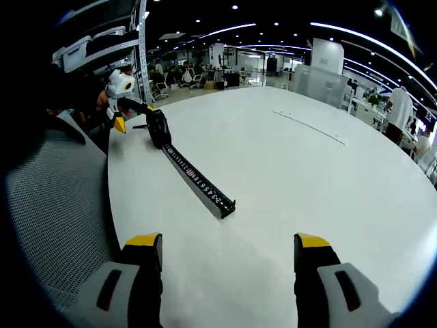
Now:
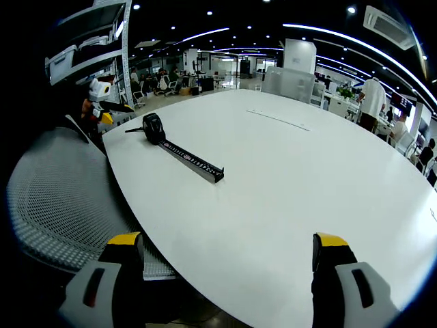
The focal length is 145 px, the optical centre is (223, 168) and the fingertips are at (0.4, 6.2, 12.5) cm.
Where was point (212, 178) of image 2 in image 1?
[218, 212]
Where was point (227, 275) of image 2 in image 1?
out of view
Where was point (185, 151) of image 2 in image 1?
[189, 163]
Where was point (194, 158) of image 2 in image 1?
[199, 176]
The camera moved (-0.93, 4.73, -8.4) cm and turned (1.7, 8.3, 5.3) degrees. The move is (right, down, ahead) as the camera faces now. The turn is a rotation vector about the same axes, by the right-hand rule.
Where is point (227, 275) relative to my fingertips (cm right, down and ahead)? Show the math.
In image 1: out of view, so can't triangulate
Estimated depth ≈ 14.6 cm
Right of the camera ≈ 0.5 cm
Down from the camera ≈ 13.4 cm
From the fingertips = (right, down, depth) − fingertips = (0.5, 13.4, 14.6) − (0.4, 6.2, 12.5) = (0.1, 7.2, 2.1) cm
Would closing now pinch that exact spot? no
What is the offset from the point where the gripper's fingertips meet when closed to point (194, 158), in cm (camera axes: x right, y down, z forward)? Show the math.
In image 1: (199, 176)
Lens distortion: small
With the camera's turn undone = (199, 176) rotated by (-1.7, -8.3, -5.3) degrees = (178, 184)
Shift in y = 184 − 158 = 26 px
Pixels from centre = 184 − 168 = 16 px
Depth = (focal length × move down − pixels from centre × move ahead) ÷ shift = (145 × 4.73 − 16 × (-8.4)) ÷ 26 = (685.85 − (-134.4)) ÷ 26 = 820.25 ÷ 26 = 31.5 cm
Right of the camera ≈ -6.6 cm
Down from the camera ≈ -2.2 cm
From the fingertips = (right, down, depth) − fingertips = (-6.6, -2.2, 31.5) − (0.4, 6.2, 12.5) = (-7.0, -8.4, 19.0) cm
Would closing now pinch that exact spot? no
